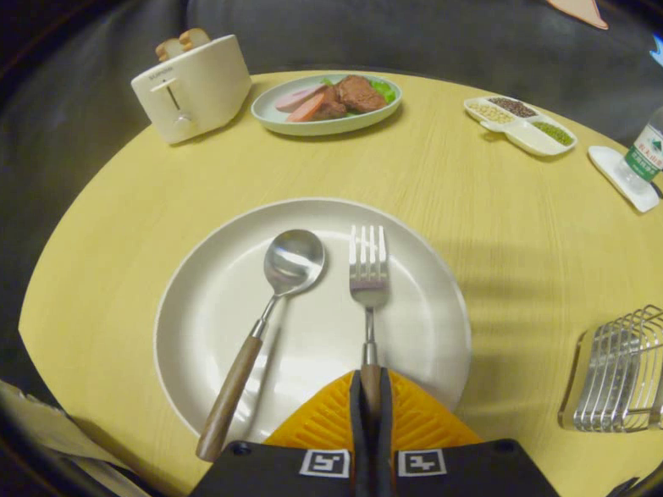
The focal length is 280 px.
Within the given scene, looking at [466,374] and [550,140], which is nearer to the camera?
[466,374]

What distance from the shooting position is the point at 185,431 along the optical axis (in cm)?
16.0

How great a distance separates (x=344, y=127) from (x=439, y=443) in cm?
33.6

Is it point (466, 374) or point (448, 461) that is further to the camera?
point (466, 374)

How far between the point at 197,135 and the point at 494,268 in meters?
0.452

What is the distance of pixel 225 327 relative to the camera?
19.6 centimetres

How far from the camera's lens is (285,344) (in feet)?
0.612

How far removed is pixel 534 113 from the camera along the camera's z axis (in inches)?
12.57

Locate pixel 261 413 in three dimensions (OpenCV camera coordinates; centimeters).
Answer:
(-5.5, 12.9, 15.8)

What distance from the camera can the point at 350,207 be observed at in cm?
21.9

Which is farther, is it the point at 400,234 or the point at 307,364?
the point at 400,234

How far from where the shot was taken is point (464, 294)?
19.7 centimetres

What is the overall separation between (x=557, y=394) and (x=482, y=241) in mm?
170

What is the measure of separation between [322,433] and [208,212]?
0.270 m

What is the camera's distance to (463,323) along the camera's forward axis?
6.10 inches

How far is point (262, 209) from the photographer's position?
0.726 ft

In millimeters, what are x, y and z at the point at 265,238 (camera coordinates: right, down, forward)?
(-56, -10, 230)
